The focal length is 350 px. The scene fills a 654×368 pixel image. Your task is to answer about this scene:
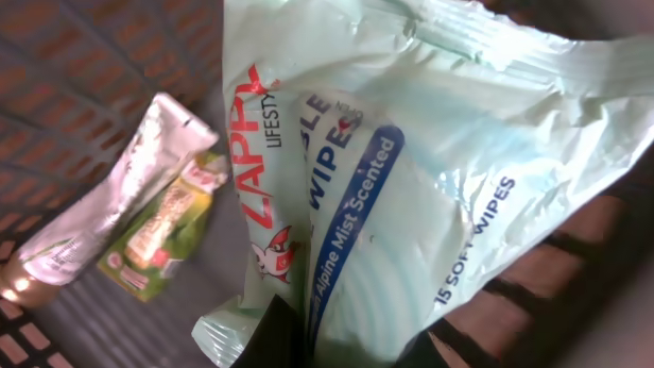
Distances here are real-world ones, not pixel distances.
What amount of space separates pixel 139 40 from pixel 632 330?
298 millimetres

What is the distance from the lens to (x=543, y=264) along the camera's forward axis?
0.171 m

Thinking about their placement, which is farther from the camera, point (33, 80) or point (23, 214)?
point (23, 214)

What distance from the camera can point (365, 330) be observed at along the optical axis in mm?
68

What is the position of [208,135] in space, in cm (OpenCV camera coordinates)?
(-11.7, -4.8, 34.3)

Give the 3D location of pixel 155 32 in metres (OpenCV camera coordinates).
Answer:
(-0.117, -0.103, 0.235)

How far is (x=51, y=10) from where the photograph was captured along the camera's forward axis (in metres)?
0.176

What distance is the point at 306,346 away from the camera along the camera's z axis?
0.066 m

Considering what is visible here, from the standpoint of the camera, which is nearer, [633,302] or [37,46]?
[633,302]

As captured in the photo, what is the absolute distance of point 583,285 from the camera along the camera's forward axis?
0.143 m

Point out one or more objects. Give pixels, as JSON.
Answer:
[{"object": "wipes pack", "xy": [416, 151]}]

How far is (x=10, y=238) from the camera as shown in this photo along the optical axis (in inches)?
11.86

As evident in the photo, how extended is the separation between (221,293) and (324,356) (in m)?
0.311

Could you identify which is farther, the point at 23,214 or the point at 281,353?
the point at 23,214

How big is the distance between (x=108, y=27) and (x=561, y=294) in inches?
11.00

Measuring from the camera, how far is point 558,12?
43.1cm

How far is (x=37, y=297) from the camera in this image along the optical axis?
0.949 feet

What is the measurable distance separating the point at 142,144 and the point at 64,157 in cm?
5.7
